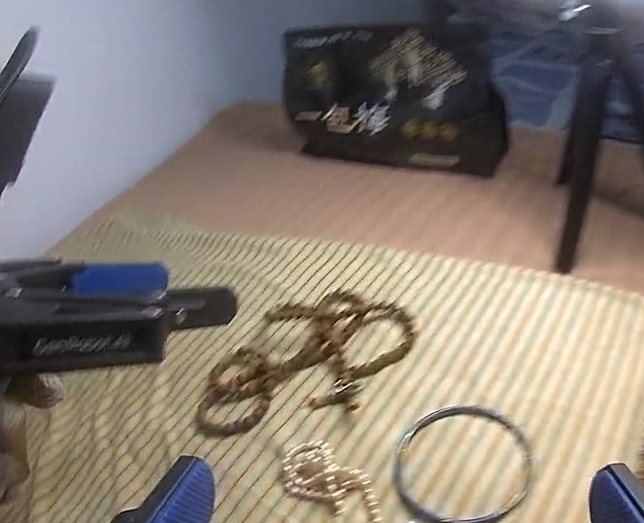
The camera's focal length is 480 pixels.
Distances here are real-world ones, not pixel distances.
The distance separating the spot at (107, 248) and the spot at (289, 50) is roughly 28.9 cm.
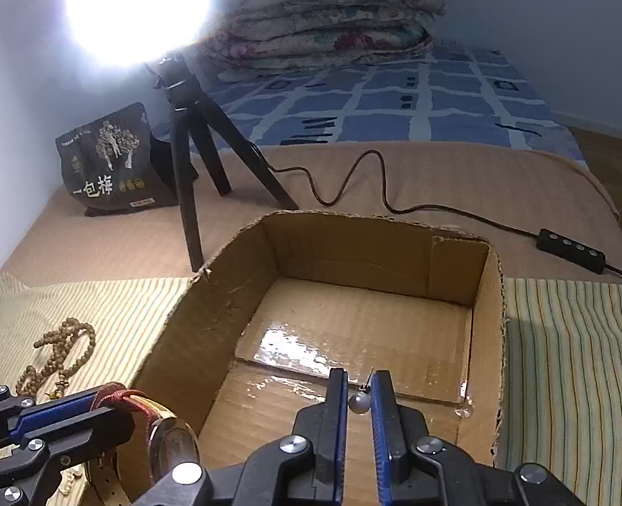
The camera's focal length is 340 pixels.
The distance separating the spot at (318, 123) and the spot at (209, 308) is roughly 45.4 cm.
